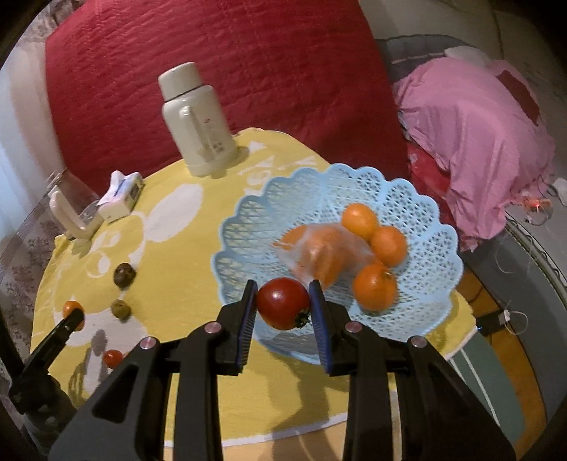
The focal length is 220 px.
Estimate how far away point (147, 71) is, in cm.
62.7
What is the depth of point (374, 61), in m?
0.770
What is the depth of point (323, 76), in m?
0.792
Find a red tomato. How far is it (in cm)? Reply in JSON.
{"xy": [282, 302], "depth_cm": 10.7}
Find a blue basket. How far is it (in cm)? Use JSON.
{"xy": [436, 245], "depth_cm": 16.5}
